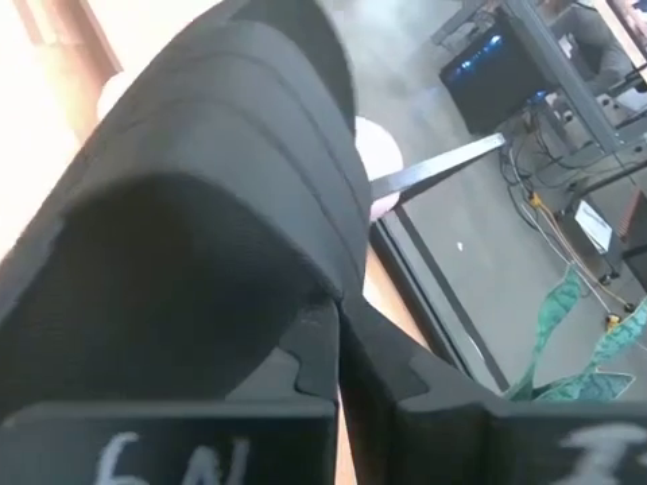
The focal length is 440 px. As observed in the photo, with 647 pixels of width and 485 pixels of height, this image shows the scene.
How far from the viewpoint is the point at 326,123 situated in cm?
12.8

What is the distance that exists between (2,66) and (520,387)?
16.89 inches

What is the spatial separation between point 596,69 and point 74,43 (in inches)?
144.87

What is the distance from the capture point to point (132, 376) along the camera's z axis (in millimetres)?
111

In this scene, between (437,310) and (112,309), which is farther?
(437,310)

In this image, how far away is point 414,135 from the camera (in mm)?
2394

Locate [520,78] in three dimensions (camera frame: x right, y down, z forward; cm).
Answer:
(114.6, -95.3, 258.8)

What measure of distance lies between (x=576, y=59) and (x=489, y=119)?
87.4cm

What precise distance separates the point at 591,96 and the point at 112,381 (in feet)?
10.44

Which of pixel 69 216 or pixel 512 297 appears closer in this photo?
pixel 69 216

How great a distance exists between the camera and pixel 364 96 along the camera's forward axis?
225.0 centimetres

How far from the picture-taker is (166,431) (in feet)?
0.11

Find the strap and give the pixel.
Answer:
(314,291)

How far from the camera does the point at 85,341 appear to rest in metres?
0.10

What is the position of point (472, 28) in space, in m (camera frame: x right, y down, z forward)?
(1.039, -1.496, 3.092)

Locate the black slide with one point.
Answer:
(206,231)

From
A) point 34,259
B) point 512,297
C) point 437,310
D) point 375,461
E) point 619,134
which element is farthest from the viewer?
point 619,134

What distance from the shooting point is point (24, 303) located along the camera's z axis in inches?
3.63

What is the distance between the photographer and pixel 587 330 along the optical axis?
2735mm
